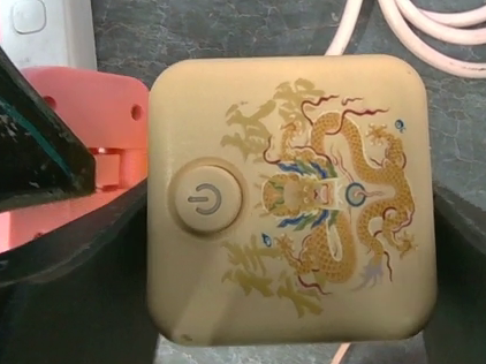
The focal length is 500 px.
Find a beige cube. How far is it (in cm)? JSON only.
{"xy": [317, 187], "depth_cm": 9.5}
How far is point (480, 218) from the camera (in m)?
0.10
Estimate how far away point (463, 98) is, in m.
0.24
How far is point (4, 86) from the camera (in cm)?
12.3
